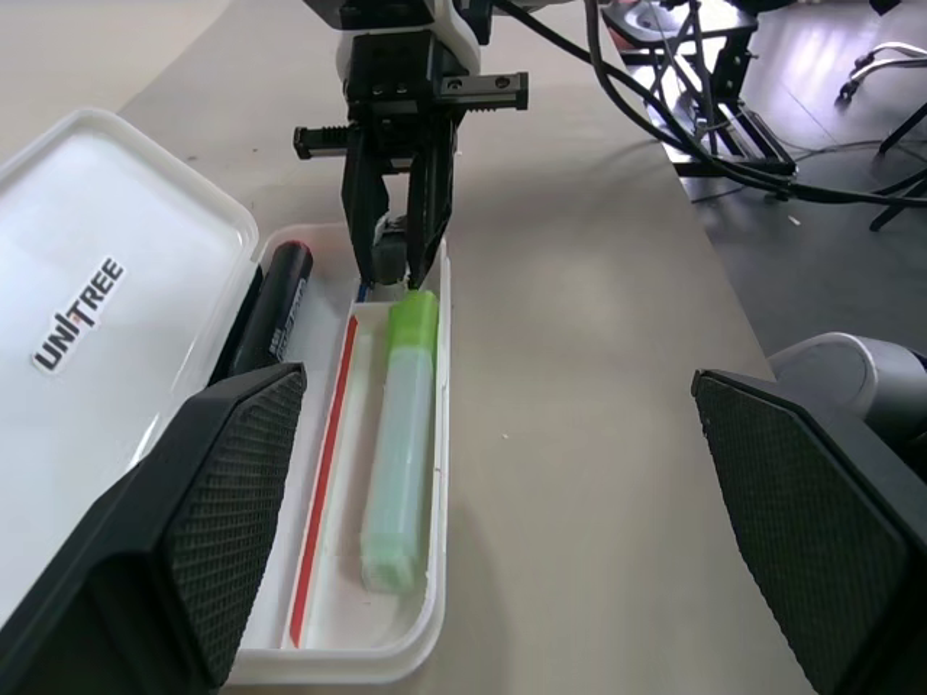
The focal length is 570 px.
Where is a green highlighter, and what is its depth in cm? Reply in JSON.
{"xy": [391, 535], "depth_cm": 15.9}
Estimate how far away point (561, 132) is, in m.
0.381
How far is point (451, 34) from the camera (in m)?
0.230
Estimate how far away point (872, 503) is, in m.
0.062
